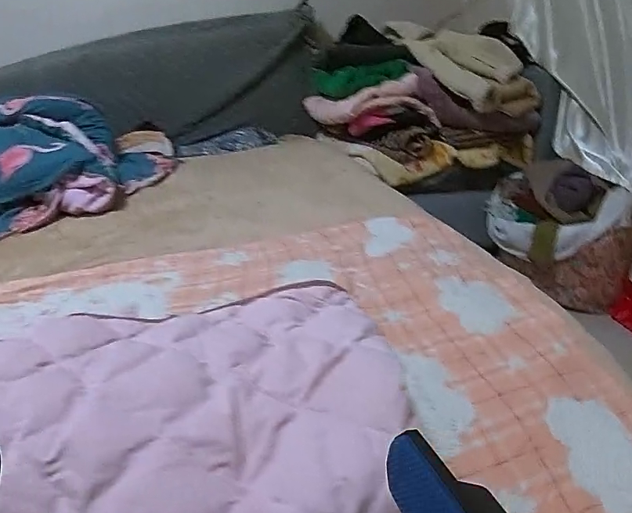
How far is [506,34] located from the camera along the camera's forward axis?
1.90m

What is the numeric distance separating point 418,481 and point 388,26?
7.391 ft

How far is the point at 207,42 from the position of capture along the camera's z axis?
6.744 feet

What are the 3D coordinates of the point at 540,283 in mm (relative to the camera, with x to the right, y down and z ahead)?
(778, 72, 1518)

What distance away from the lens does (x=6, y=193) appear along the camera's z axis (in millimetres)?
1183

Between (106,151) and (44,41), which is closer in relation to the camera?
(106,151)

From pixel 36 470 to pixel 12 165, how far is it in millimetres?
1266

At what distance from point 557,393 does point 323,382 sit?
26.7cm

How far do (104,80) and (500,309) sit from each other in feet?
6.67

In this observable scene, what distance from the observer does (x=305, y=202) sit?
44.70 inches

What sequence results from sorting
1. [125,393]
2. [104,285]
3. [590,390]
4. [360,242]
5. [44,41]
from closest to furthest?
[125,393]
[590,390]
[104,285]
[360,242]
[44,41]

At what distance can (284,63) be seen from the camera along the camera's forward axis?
2120mm

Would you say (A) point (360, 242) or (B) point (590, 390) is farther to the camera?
(A) point (360, 242)

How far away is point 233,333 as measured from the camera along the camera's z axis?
39.5 centimetres

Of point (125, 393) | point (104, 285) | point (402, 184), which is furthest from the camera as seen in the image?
point (402, 184)

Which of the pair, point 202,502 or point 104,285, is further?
point 104,285

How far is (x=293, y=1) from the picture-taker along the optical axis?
2230mm

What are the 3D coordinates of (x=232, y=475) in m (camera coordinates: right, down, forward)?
(-0.046, 0.132, 0.266)

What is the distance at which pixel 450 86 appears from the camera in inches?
66.75

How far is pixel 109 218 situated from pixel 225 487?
1.09m

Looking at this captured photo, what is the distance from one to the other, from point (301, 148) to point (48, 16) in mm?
1503

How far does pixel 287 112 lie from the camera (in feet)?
7.11

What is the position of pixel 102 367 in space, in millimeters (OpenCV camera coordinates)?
(-166, 88, 344)
